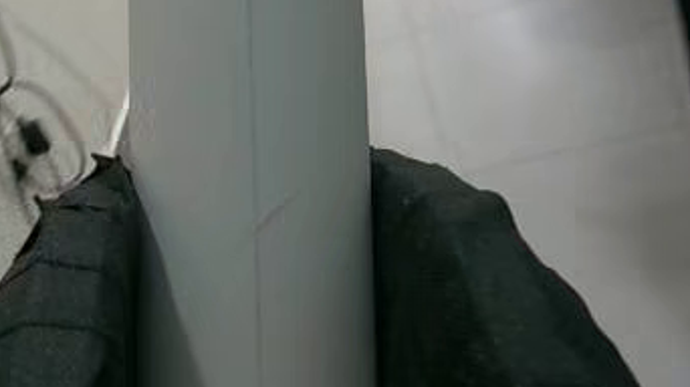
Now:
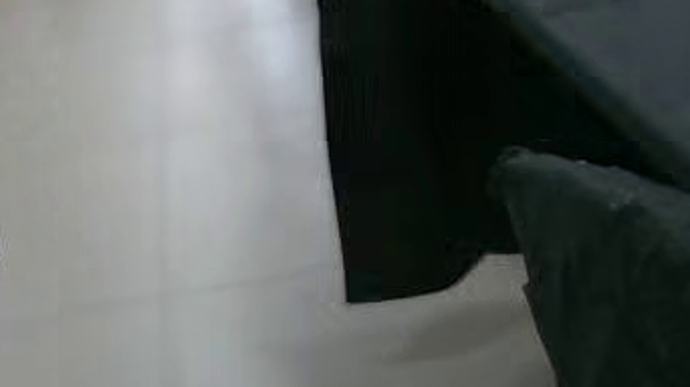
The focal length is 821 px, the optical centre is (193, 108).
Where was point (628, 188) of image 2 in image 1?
on the gripper
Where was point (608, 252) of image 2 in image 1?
on the gripper
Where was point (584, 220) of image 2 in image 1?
on the gripper
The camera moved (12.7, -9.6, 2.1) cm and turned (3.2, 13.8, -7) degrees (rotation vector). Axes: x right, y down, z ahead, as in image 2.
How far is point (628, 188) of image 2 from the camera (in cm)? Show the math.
Match in image 1: it moves with the camera, so can't triangulate
Depth ≈ 8.2 cm
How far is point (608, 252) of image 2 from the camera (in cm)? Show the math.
Match in image 1: it moves with the camera, so can't triangulate
Depth ≈ 8.1 cm
